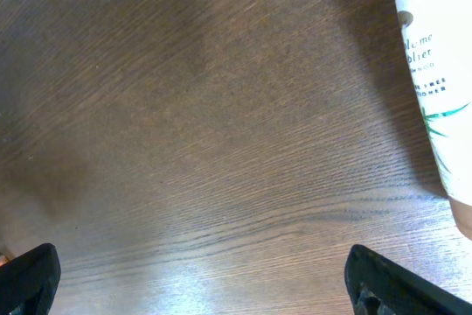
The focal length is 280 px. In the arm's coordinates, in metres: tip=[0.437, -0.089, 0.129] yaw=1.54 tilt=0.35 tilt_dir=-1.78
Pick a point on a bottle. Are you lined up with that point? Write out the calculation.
Bottle: at (439, 22)
Where the gripper would land: (260, 142)
Gap right in the picture ≈ 0.077 m
Gap up in the picture ≈ 0.077 m
Picture right, in the arm's axes = (cos(yaw), sin(yaw)) = (cos(1.54), sin(1.54)) = (0.031, 1.000)
Picture up, in the arm's axes = (-sin(yaw), cos(yaw)) = (-1.000, 0.031)
Move = gap right * picture right + gap up * picture up = 0.077 * (0.031, 1.000) + 0.077 * (-1.000, 0.031) = (-0.075, 0.079) m
Target = tip + move = (0.437, -0.089) + (-0.075, 0.079) = (0.362, -0.010) m
Distance to move = sqrt((-0.075)^2 + 0.079^2) = 0.109 m
Lined up (within 0.02 m)? 0.109 >= 0.02, so no
